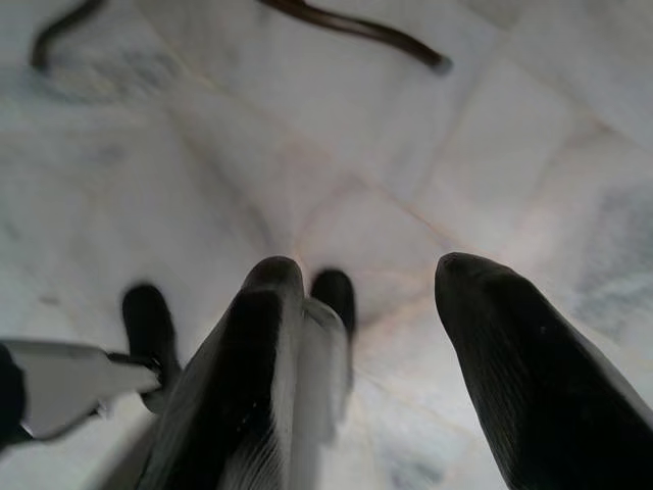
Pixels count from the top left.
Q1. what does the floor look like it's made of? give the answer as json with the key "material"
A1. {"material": "marble or similar polished stone"}

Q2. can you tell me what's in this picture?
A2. it's a view looking down past two dark gripper fingers at a pale, veined floor, with dark curved pieces at the top and a couple of dark rounded shapes at the lower left.

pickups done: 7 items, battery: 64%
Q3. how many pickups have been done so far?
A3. 7 items

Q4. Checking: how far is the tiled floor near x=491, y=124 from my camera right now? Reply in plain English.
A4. It's about 24.4 inches away.

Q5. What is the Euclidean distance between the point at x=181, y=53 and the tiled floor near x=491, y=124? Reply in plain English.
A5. Straight line: 19.5 inches.

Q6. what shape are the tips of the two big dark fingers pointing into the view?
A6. rounded, tapering tips

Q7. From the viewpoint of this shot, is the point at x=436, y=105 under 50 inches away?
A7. Yes

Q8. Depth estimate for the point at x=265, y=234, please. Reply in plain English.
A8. I'd estimate 25.4 inches.

